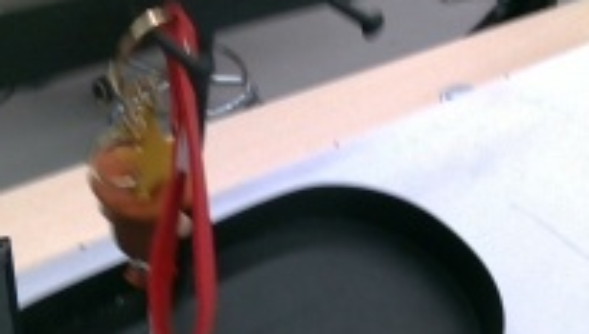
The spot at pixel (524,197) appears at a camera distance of 45 centimeters.
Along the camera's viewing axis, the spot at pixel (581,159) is 50 centimeters out.
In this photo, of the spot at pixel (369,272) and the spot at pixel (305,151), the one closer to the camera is the spot at pixel (369,272).
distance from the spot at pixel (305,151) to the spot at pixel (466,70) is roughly 21 centimeters
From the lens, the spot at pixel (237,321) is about 33 centimeters away.
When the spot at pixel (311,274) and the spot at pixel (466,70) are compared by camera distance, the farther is the spot at pixel (466,70).
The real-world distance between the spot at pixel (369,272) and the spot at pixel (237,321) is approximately 9 centimeters.
